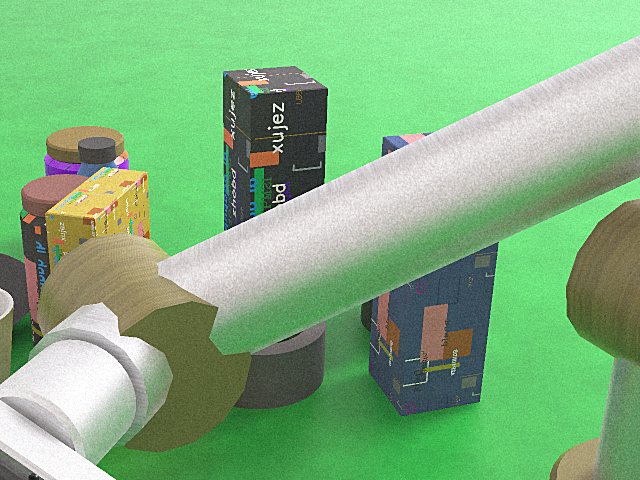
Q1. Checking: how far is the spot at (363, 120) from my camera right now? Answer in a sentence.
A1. From where the picture was taken, the spot at (363, 120) is about 1.420 m away.

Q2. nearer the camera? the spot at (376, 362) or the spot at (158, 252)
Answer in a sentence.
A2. Measured from the camera, the closer of the spot at (376, 362) and the spot at (158, 252) is the spot at (158, 252).

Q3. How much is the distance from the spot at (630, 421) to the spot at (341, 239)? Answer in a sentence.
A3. Measured point to point, the spot at (630, 421) and the spot at (341, 239) are 0.202 m apart.

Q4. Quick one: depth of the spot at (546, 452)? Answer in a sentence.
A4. The range from the camera to the spot at (546, 452) is 0.714 m.

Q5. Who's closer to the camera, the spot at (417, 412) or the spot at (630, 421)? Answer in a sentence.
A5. Measured from the camera, the closer of the spot at (417, 412) and the spot at (630, 421) is the spot at (630, 421).

